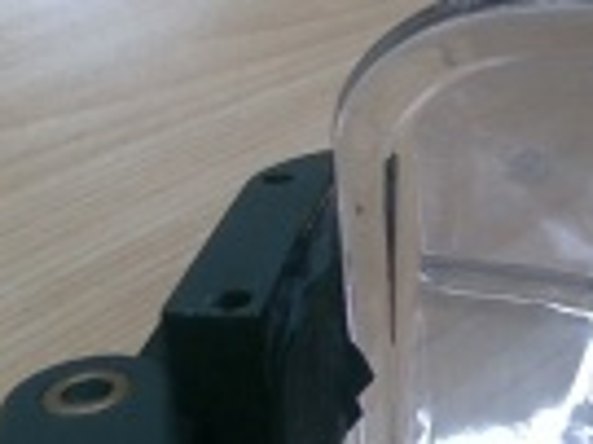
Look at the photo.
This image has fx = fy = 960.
Pick the farther one: the point at (x=199, y=129) or the point at (x=151, y=419).
[A] the point at (x=151, y=419)
[B] the point at (x=199, y=129)
[B] the point at (x=199, y=129)

whats closer to the camera the point at (x=533, y=292) or the point at (x=230, y=340)
[A] the point at (x=230, y=340)
[B] the point at (x=533, y=292)
[A] the point at (x=230, y=340)

What's the camera depth reading for the point at (x=278, y=85)?
[A] 48.0 cm
[B] 85.4 cm
[C] 15.1 cm
[D] 26.9 cm
[D] 26.9 cm

Depth estimate for the point at (x=555, y=248), please.
[A] 22.4 cm
[B] 35.7 cm
[A] 22.4 cm

